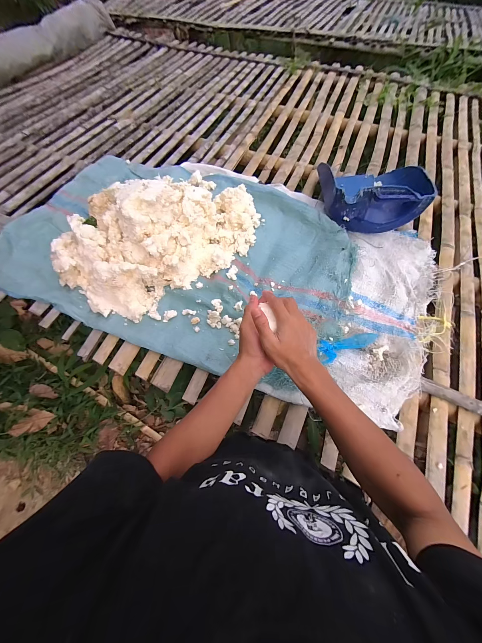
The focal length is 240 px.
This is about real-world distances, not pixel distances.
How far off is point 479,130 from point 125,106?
1.594m

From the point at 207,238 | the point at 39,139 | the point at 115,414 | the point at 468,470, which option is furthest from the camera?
the point at 115,414

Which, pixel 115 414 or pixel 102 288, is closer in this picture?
pixel 102 288

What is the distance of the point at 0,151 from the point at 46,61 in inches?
28.43

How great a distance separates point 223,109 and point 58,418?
5.774ft

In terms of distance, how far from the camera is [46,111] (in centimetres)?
115.5

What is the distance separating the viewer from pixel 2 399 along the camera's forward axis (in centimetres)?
131.3

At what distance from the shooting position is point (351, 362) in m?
0.577

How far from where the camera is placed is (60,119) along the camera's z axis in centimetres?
112.6

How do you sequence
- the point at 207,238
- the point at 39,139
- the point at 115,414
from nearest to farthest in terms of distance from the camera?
the point at 207,238
the point at 39,139
the point at 115,414

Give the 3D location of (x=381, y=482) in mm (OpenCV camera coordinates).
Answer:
(186, 212, 323)

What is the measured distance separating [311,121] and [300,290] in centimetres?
93.3

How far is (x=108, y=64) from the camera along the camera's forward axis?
1375mm

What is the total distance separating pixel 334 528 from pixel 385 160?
3.982ft

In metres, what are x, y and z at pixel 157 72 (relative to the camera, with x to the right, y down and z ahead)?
(-0.459, -1.372, 1.346)

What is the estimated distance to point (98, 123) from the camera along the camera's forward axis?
1.107 metres

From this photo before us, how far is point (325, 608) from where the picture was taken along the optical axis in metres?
0.151

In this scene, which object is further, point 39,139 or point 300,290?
point 39,139

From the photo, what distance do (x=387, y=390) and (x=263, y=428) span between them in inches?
11.45

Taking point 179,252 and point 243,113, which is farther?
point 243,113

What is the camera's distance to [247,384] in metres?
0.413

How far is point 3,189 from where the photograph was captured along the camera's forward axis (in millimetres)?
887

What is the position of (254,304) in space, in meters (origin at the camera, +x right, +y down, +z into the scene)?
(0.024, -0.031, 0.432)
